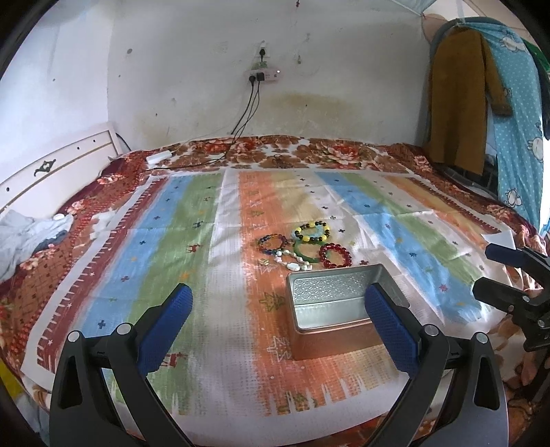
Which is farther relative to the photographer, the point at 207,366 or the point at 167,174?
the point at 167,174

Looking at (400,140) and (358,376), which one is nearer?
(358,376)

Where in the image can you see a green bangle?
(303, 252)

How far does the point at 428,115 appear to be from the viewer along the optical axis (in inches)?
41.24

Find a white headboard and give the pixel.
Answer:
[52,169]

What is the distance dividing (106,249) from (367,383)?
56.7 cm

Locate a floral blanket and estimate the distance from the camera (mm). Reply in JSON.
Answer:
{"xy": [309, 151], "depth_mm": 1066}

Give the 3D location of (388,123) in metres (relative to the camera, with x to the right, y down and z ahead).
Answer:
(0.732, -0.694, 1.152)

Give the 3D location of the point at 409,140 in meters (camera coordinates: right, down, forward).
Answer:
(0.942, -0.627, 1.216)

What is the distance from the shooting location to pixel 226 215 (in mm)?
536

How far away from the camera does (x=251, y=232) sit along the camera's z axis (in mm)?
470

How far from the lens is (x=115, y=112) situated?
2.897 feet

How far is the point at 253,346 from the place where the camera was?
0.237 metres

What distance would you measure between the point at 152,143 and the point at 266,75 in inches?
30.66

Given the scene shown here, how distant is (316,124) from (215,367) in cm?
124.5

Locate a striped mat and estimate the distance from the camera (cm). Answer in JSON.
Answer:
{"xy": [206, 275], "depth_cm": 34.4}

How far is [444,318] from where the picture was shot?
0.801 ft

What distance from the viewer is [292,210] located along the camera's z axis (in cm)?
56.8

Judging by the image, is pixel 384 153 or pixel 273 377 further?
pixel 384 153

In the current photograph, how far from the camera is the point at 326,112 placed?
1099 mm

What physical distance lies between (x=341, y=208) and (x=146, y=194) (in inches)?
26.04
